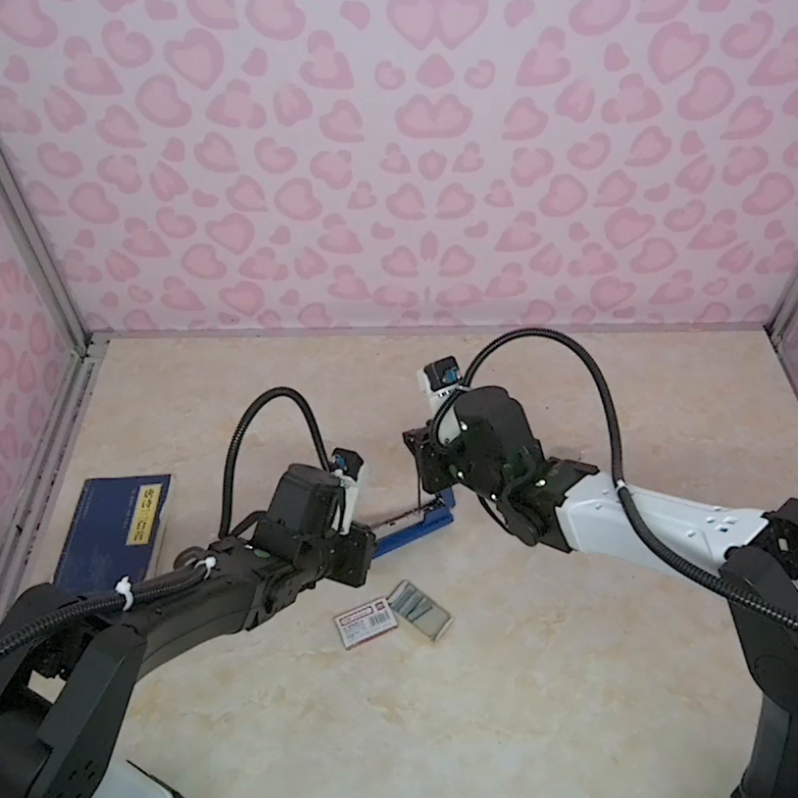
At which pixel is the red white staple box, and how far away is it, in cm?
(358, 625), 89.9 cm
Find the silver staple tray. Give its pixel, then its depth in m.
(407, 598), 0.927 m
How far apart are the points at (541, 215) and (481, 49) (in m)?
0.270
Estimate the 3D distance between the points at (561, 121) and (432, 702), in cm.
76.2
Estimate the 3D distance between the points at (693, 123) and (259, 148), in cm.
58.9
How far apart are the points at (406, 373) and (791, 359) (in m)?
0.663
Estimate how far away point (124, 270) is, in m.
1.155
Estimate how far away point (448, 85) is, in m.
0.947
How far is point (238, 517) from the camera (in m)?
0.728
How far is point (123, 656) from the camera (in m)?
0.456
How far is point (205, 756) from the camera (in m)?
0.817
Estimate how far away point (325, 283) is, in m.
1.188
